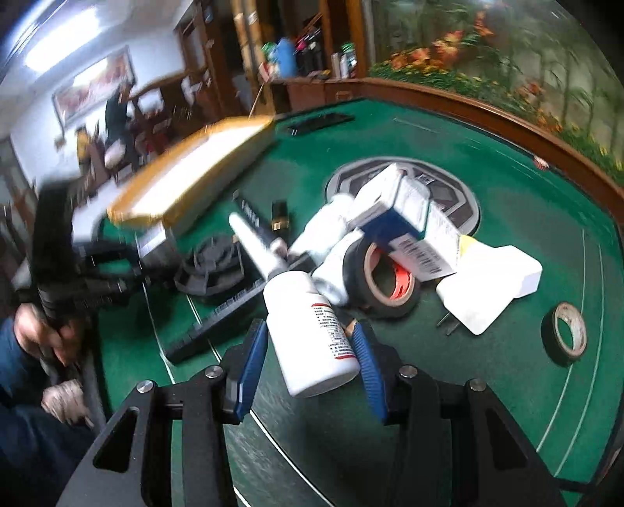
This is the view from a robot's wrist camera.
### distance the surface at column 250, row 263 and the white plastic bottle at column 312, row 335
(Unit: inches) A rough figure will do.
~4 inches

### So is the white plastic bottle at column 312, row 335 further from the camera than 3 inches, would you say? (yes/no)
Yes.

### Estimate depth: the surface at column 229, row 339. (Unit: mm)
Roughly 173 millimetres.

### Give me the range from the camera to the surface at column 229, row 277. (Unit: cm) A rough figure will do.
Estimated at 19 centimetres.

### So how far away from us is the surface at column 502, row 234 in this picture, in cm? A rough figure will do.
It's 20 centimetres away.

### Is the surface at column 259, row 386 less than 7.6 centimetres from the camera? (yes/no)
No.

